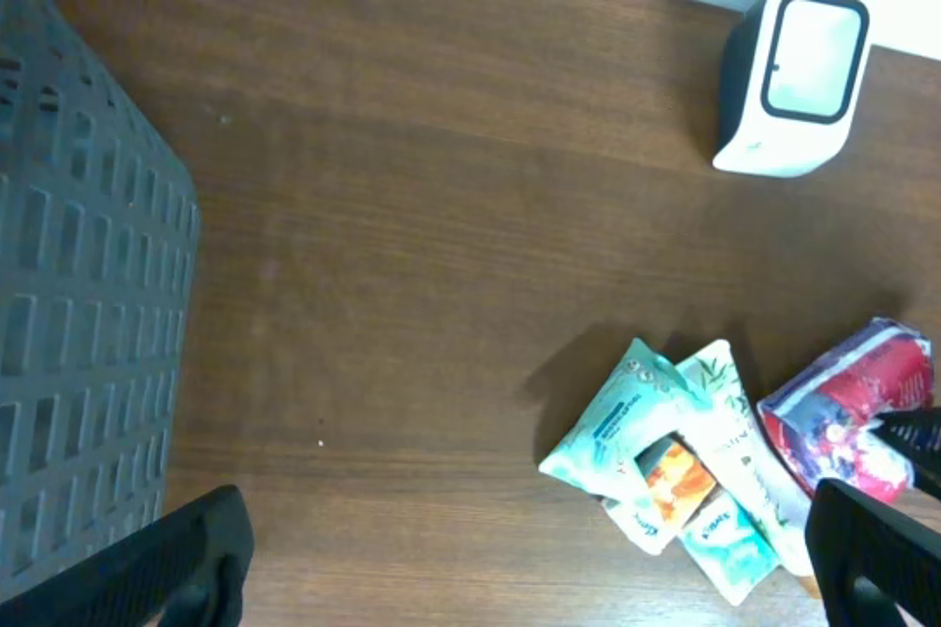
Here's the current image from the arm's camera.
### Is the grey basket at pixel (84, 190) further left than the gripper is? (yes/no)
Yes.

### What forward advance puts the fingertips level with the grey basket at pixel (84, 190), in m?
0.148 m.

